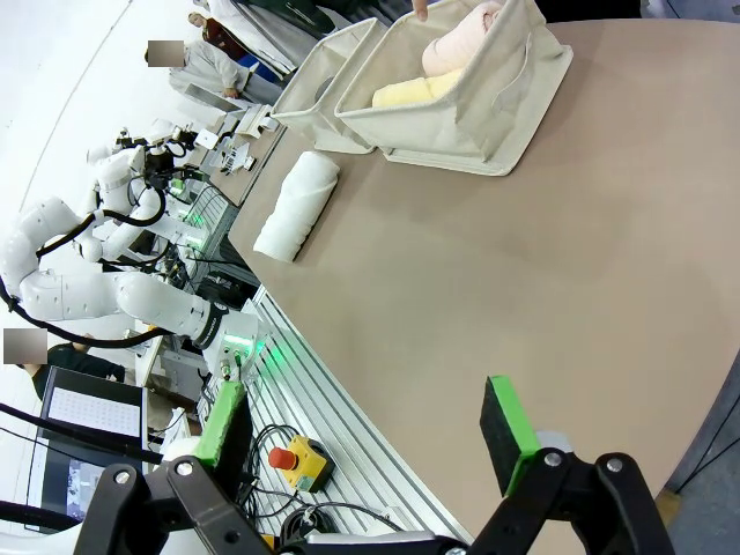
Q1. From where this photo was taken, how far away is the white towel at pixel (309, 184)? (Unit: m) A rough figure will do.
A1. 0.73 meters

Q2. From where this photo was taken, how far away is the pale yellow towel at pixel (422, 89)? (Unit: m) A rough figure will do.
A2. 0.54 meters

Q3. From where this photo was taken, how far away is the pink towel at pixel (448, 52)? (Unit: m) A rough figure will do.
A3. 0.49 meters

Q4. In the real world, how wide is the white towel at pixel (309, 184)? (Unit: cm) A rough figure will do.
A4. 8 centimeters

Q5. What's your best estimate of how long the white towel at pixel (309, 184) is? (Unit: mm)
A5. 207 millimeters

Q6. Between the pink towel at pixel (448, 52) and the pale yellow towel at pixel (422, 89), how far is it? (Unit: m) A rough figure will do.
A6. 0.07 meters

